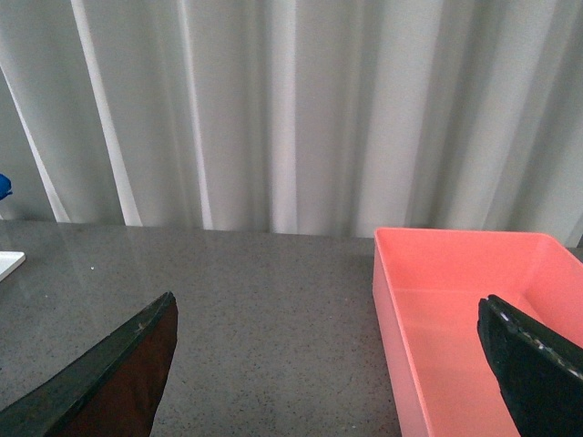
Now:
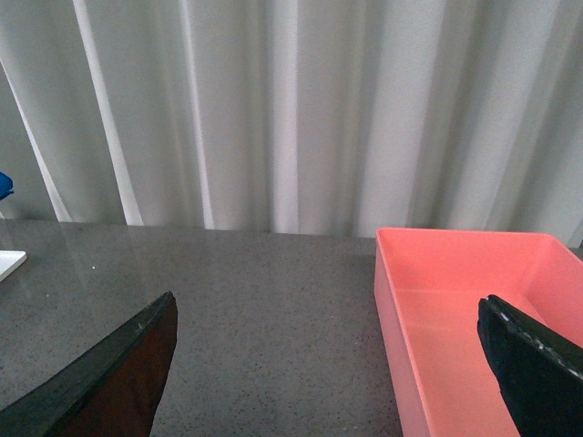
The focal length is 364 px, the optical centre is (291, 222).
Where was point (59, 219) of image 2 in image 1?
[58, 220]
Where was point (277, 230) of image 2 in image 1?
[276, 231]
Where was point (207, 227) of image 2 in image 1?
[206, 227]
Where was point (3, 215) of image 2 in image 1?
[1, 216]
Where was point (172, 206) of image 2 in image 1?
[171, 206]
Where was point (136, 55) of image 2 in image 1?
[134, 56]
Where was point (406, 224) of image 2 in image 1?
[405, 224]
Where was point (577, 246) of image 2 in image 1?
[574, 245]
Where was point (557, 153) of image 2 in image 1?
[554, 153]
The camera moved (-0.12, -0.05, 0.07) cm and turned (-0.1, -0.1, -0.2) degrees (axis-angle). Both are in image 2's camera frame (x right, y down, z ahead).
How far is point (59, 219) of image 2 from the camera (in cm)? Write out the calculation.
Same point in image 1: (58, 220)
Lens distortion: small
Corrected for the turn = (58, 220) rotated by (0.1, 0.1, 0.2) degrees = (59, 219)
Shift in x = 59 - 59 = 0 px, too small to triangulate
Estimated depth ≈ 74.0 cm
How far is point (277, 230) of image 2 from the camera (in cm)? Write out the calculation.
Same point in image 1: (276, 231)
Lens distortion: small
Corrected for the turn = (276, 231) rotated by (0.1, 0.1, 0.2) degrees = (277, 230)
Shift in x = 277 - 277 = 0 px, too small to triangulate
Estimated depth ≈ 71.2 cm
